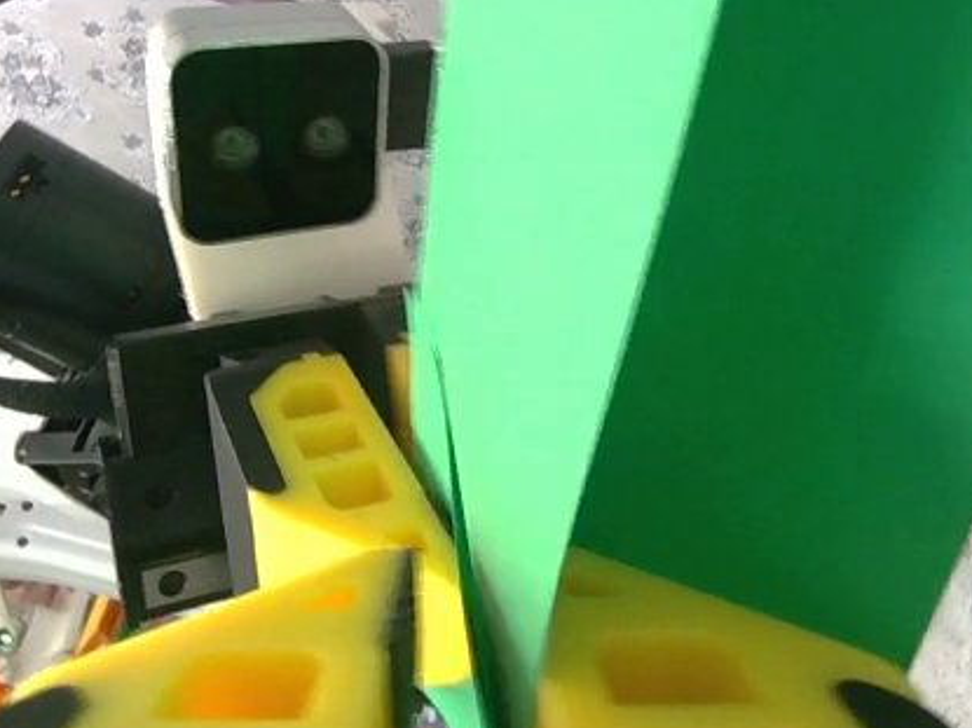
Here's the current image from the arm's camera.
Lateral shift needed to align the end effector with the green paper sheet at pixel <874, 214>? Right 3.1 cm
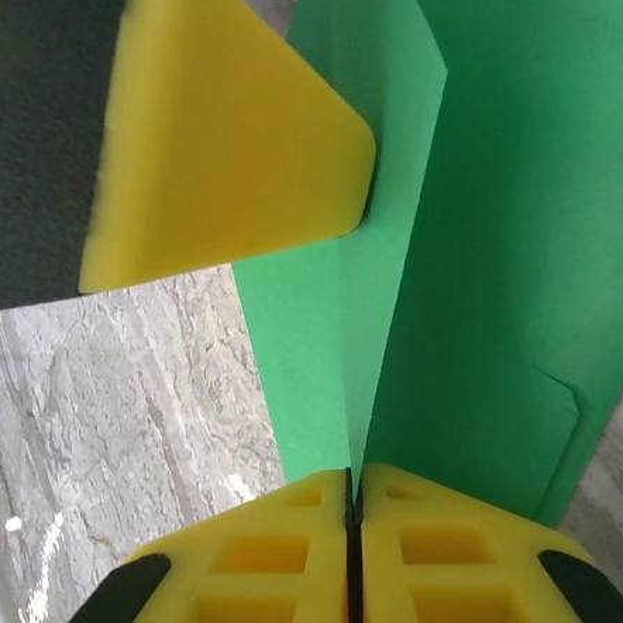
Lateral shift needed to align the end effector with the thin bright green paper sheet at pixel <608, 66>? Right 3.6 cm
